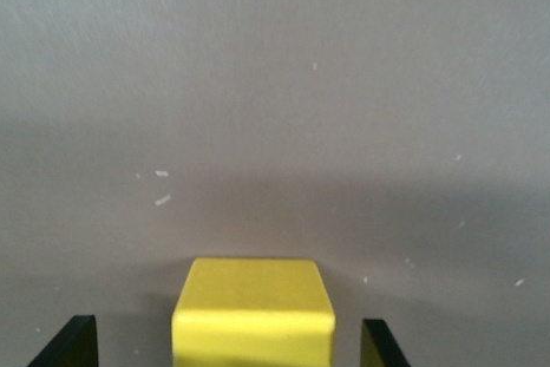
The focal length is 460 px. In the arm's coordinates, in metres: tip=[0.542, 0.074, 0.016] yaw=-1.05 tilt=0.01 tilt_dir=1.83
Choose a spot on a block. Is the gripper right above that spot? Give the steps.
Block: pixel (254, 319)
Spot straight below the gripper: (233, 330)
Offset right in the image ≈ 0.008 m
Offset up in the image ≈ 0.015 m
Image right, in the arm's axes = (cos(yaw), sin(yaw)) = (cos(-1.05), sin(-1.05)) = (0.498, -0.867)
Image up, in the arm's axes = (-sin(yaw), cos(yaw)) = (0.867, 0.498)
Move = offset right * image right + offset up * image up = 0.008 * (0.498, -0.867) + 0.015 * (0.867, 0.498) = (0.017, 0.001) m
New position = tip + move = (0.542, 0.074) + (0.017, 0.001) = (0.559, 0.075) m
Length of the move = sqrt(0.017^2 + 0.001^2) = 0.017 m
Lined up (within 0.02 m)? 0.017 < 0.02, so yes
